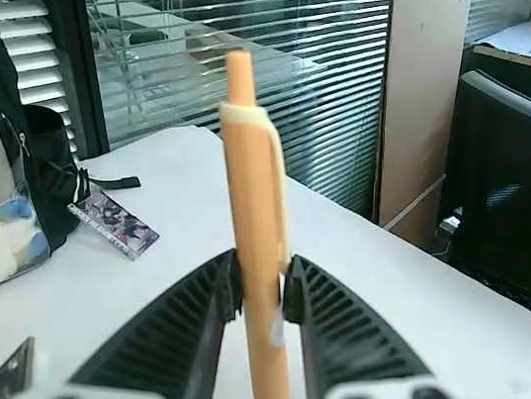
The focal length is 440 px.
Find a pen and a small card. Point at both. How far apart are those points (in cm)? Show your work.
Pen: at (253, 250), depth ≈ 12.8 cm
Small card: at (117, 220), depth ≈ 53.0 cm
Gap in the image plane ≈ 19.0 cm
Depth gap = 53.0 − 12.8 = 40.2 cm
Total distance = √(gap in the image plane² + depth gap²) = √(19.0² + 40.2²) = 44.5 cm
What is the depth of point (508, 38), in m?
1.38
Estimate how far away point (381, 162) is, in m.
1.16
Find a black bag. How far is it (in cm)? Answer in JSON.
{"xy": [7, 144], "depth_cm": 42.3}
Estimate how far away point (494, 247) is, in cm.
65.7
